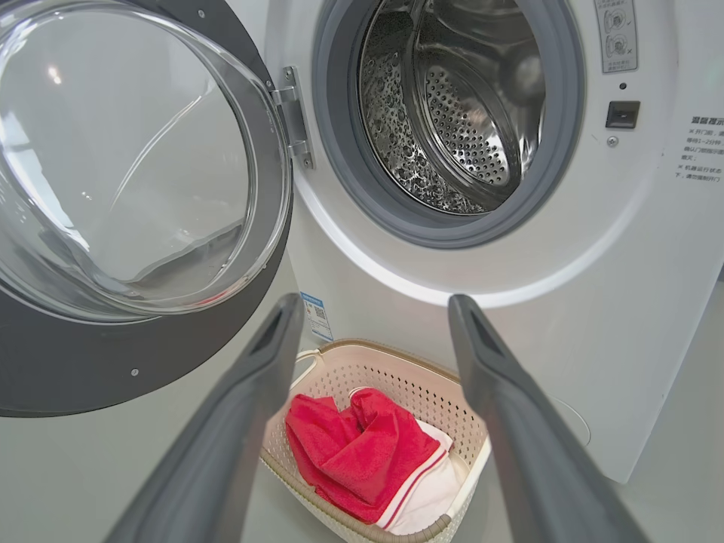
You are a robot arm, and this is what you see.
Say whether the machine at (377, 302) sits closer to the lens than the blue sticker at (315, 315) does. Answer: Yes
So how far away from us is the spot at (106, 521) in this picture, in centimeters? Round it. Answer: About 49 centimeters.
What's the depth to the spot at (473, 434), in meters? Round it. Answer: Roughly 0.49 meters from the viewpoint.
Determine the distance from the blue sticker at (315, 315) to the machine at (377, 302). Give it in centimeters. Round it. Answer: 19 centimeters
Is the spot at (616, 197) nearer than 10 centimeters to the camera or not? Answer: No
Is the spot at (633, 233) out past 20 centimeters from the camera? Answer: Yes
